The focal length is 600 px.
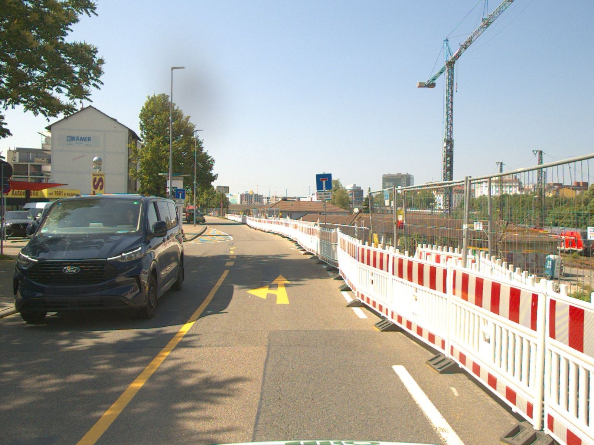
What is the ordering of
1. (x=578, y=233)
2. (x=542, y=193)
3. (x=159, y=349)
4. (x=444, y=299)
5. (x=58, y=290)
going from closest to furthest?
1. (x=578, y=233)
2. (x=542, y=193)
3. (x=444, y=299)
4. (x=159, y=349)
5. (x=58, y=290)

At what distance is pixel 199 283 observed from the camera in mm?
14292

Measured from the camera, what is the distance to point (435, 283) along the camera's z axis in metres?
6.83

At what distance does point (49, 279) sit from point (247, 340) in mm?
3245

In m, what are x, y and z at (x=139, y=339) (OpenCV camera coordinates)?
(-2.04, 1.45, 7.79)

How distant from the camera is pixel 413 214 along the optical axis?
10.0m

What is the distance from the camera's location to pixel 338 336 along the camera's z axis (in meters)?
7.80

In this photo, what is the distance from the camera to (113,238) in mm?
9308

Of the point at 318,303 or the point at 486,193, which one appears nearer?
the point at 486,193

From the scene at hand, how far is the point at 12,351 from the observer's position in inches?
289

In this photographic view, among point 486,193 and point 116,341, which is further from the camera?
point 116,341

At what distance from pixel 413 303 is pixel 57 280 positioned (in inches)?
204

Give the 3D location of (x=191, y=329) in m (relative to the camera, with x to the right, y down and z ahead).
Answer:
(-1.50, 1.44, 8.52)

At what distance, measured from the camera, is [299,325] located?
28.6 ft

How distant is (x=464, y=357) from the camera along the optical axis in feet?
19.3

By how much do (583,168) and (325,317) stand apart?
17.6 feet

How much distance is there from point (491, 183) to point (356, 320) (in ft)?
10.4

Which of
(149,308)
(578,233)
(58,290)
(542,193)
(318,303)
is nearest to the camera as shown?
(578,233)

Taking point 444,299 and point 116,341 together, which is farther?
point 116,341

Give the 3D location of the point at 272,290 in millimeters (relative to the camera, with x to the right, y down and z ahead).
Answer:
(-513, 1369, 12703)

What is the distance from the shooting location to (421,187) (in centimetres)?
939

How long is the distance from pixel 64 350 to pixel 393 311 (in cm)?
433

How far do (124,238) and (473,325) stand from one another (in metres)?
5.74
